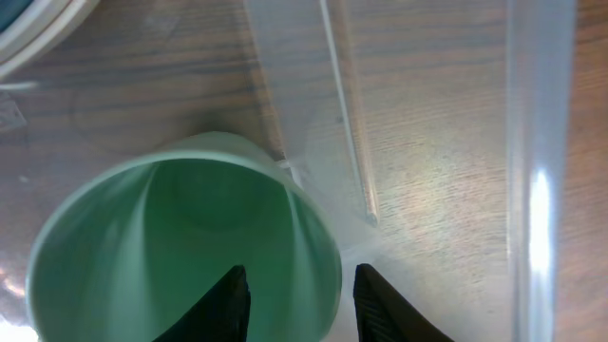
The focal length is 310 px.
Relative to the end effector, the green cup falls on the left.
